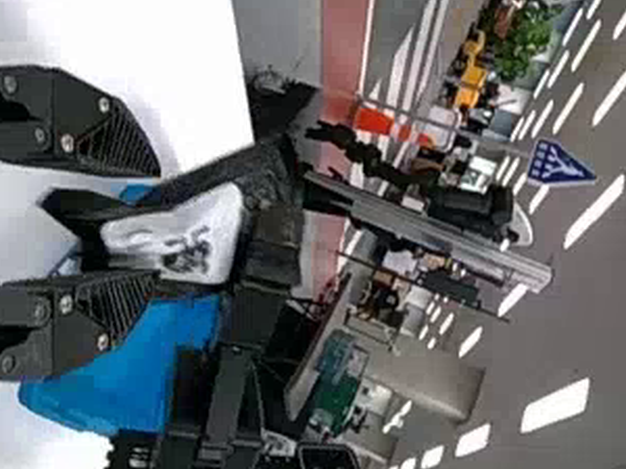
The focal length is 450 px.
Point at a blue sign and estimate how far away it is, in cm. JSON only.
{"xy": [558, 169], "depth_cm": 335.8}
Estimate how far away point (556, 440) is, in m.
3.727
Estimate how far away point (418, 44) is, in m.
5.505
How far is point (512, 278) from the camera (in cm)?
185.3
